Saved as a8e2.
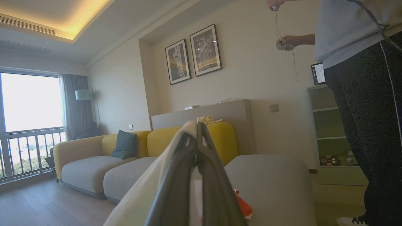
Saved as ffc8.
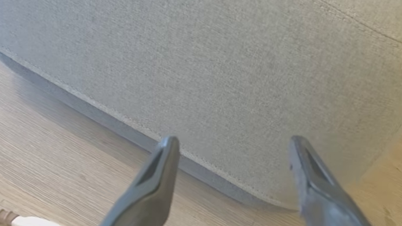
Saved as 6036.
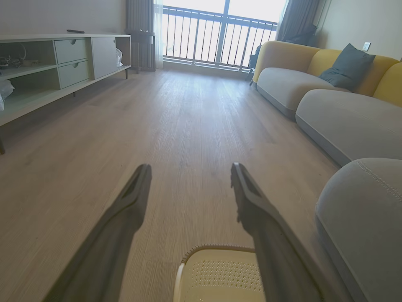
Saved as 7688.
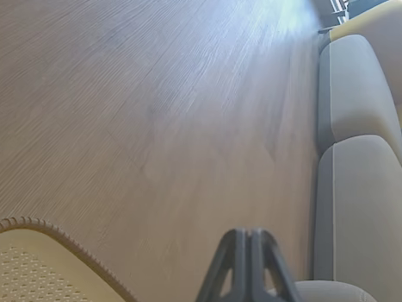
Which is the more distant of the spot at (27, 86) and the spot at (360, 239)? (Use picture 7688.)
The spot at (360, 239).
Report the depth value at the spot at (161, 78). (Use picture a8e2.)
2.4 meters.
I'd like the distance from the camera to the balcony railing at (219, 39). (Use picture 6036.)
3.3 meters.
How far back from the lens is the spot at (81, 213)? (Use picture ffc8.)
0.4 meters.
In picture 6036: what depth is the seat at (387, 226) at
0.5 meters.
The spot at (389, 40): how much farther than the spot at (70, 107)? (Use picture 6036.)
0.3 meters.
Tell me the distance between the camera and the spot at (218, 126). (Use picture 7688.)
1.2 meters.
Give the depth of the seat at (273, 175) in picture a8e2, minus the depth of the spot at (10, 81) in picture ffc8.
0.3 meters.
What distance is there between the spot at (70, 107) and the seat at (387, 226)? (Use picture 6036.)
1.8 meters.
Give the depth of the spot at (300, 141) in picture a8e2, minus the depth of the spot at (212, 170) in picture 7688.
0.4 meters.
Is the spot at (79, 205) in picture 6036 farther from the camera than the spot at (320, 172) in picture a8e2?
No.
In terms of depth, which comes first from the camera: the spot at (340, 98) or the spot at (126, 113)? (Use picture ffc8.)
The spot at (340, 98).
